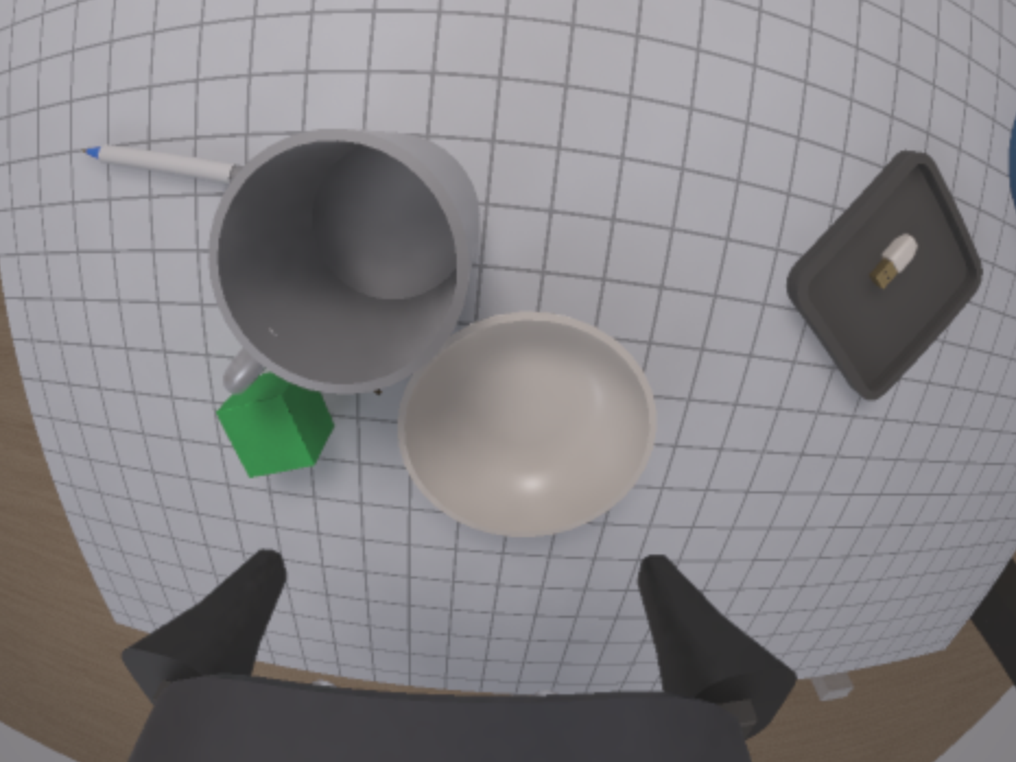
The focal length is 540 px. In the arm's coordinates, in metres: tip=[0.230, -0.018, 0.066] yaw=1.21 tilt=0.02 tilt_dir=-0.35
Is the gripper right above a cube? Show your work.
Cube: pixel (276, 426)
Going straight down, the gripper lands at: (475, 370)
Offset right in the image: about -0.082 m
Offset up in the image: about -0.011 m
Image right, in the arm's axes = (cos(yaw), sin(yaw)) = (cos(1.21), sin(1.21)) = (0.353, 0.936)
Image up, in the arm's axes = (-sin(yaw), cos(yaw)) = (-0.936, 0.353)
Move = offset right * image right + offset up * image up = -0.082 * (0.353, 0.936) + (-0.011) * (-0.936, 0.353) = (-0.019, -0.081) m
New position = tip + move = (0.230, -0.018) + (-0.019, -0.081) = (0.211, -0.099) m
Length of the move = sqrt((-0.019)^2 + (-0.081)^2) = 0.083 m
Lined up (within 0.02 m)? 0.083 >= 0.02, so no
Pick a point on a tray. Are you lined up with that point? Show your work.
Tray: pixel (912, 300)
Going straight down, the gripper lands at: (475, 370)
Offset right in the image: about 0.222 m
Offset up in the image: about 0.041 m
Image right, in the arm's axes = (cos(yaw), sin(yaw)) = (cos(1.21), sin(1.21)) = (0.353, 0.936)
Image up, in the arm's axes = (-sin(yaw), cos(yaw)) = (-0.936, 0.353)
Move = offset right * image right + offset up * image up = 0.222 * (0.353, 0.936) + 0.041 * (-0.936, 0.353) = (0.040, 0.222) m
New position = tip + move = (0.230, -0.018) + (0.040, 0.222) = (0.270, 0.204) m
Length of the move = sqrt(0.040^2 + 0.222^2) = 0.226 m
Lined up (within 0.02 m)? 0.226 >= 0.02, so no
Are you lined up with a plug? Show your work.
Plug: pixel (894, 260)
Going straight down, the gripper lands at: (475, 370)
Offset right in the image: about 0.194 m
Offset up in the image: about 0.061 m
Image right, in the arm's axes = (cos(yaw), sin(yaw)) = (cos(1.21), sin(1.21)) = (0.353, 0.936)
Image up, in the arm's axes = (-sin(yaw), cos(yaw)) = (-0.936, 0.353)
Move = offset right * image right + offset up * image up = 0.194 * (0.353, 0.936) + 0.061 * (-0.936, 0.353) = (0.011, 0.203) m
New position = tip + move = (0.230, -0.018) + (0.011, 0.203) = (0.241, 0.185) m
Length of the move = sqrt(0.011^2 + 0.203^2) = 0.203 m
Lined up (within 0.02 m)? 0.203 >= 0.02, so no
